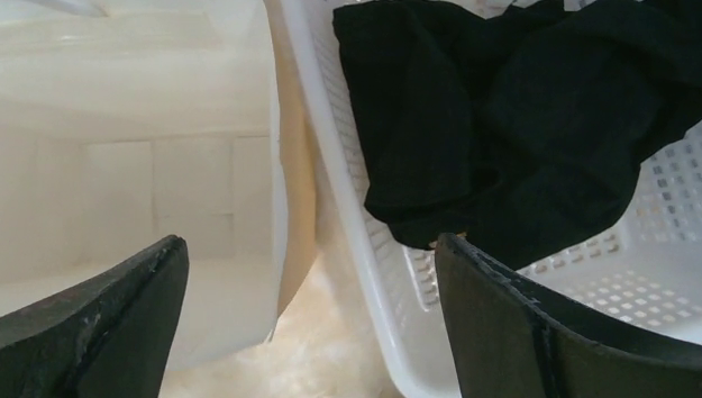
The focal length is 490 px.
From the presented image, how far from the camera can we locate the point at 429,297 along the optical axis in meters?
0.42

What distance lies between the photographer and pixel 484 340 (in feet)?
0.36

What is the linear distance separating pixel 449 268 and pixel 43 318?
96 mm

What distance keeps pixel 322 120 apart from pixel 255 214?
0.13m

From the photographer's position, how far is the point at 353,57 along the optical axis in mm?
367

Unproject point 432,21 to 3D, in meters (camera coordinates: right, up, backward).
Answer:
(0.062, 0.135, -0.369)

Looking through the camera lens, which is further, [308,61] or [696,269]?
[696,269]

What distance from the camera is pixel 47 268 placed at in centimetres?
35.4

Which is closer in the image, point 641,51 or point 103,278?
point 103,278

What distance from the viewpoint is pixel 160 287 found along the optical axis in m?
0.12

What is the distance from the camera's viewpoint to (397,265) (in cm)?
38.0

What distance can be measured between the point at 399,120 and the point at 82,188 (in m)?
0.27

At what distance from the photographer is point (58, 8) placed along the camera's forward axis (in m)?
0.16

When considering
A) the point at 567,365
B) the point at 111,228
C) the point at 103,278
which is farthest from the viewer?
the point at 111,228

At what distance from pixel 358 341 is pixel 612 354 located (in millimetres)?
373

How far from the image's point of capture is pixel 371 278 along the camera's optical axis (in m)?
0.32

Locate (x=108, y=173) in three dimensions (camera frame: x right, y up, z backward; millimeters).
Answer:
(-209, 22, -404)
